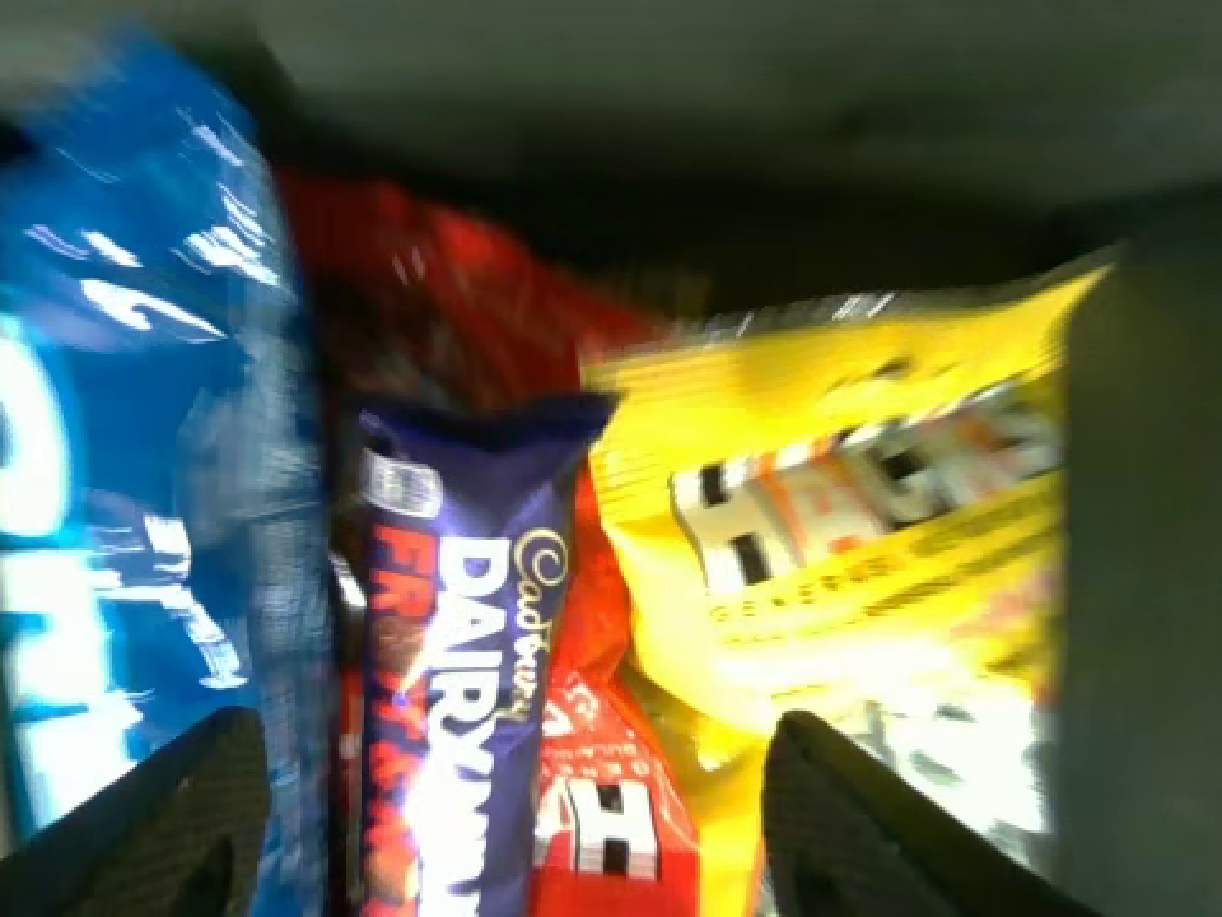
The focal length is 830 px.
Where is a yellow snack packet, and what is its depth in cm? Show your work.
Position in the image: (826, 459)
Opposite edges: (635, 639), (1057, 556)
Size in pixels = √((1057 − 635)² + (639 − 556)²) = 430 px
Actual size ≈ 8.3 cm
Depth = focal length × actual size ÷ size in pixels = 830 × 8.3 ÷ 430 = 16.0 cm
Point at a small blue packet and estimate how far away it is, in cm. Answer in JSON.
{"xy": [136, 319], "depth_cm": 10.0}
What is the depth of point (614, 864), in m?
0.17
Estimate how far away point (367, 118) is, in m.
0.12
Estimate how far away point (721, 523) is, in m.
0.14
